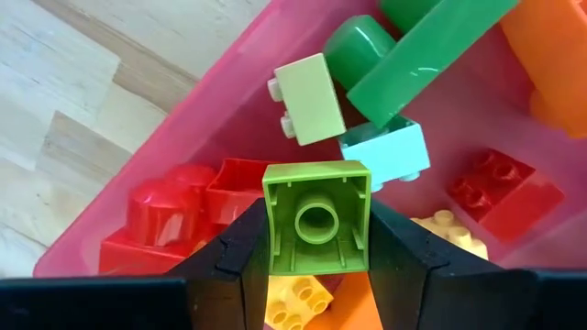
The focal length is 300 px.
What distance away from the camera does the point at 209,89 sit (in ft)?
0.487

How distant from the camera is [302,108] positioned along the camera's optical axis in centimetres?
11.5

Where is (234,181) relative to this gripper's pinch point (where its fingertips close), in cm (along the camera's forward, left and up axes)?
(3.3, 3.8, 1.0)

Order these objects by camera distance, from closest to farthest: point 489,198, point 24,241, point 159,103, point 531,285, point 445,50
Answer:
point 531,285 < point 445,50 < point 489,198 < point 159,103 < point 24,241

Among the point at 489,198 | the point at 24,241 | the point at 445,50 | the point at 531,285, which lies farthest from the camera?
the point at 24,241

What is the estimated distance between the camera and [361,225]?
0.091 meters

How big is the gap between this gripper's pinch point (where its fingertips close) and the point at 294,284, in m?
0.050

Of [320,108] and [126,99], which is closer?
[320,108]

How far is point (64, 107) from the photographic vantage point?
15.5 centimetres

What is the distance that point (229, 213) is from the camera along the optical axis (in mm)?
129

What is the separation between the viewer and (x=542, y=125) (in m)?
0.145

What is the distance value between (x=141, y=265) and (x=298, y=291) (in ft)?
0.232

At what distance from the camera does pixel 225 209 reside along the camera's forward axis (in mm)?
129

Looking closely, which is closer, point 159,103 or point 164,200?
point 164,200

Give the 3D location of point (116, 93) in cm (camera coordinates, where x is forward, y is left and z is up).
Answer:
(15.2, 8.9, 3.6)

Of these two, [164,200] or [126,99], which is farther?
[126,99]

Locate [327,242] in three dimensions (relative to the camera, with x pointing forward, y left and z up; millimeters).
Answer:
(98, -12, -26)

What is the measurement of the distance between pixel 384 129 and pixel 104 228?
0.169 metres

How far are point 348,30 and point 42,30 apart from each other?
5.76 inches

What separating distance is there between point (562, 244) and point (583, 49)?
4.87 inches

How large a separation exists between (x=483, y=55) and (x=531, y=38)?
27mm

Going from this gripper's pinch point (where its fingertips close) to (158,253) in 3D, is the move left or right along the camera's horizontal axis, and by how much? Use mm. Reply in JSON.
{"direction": "left", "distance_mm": 59}

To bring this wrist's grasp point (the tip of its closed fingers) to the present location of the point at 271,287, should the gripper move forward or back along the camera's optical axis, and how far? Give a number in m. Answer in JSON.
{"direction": "forward", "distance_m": 0.026}

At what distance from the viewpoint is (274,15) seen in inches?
5.35

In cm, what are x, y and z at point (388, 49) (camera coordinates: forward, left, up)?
(11.1, -3.6, 4.3)

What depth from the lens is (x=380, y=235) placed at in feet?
0.271

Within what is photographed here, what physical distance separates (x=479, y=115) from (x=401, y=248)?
10.9 centimetres
